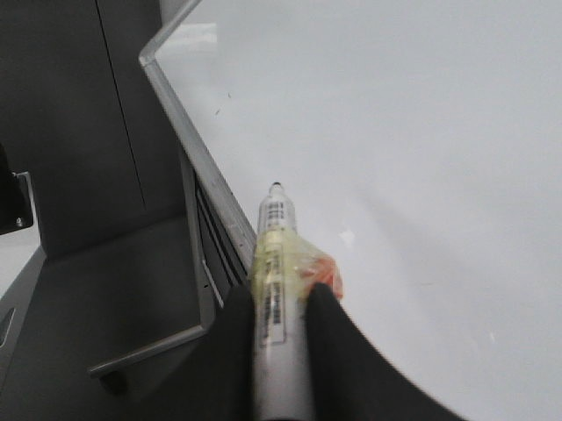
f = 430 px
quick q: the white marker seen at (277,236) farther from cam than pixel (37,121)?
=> No
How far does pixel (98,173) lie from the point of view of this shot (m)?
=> ~1.173 metres
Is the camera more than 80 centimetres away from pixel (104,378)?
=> Yes
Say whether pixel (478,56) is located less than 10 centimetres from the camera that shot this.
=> No
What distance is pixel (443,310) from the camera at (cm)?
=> ~23.6 centimetres
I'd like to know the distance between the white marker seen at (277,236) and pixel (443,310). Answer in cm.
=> ~15.5 centimetres
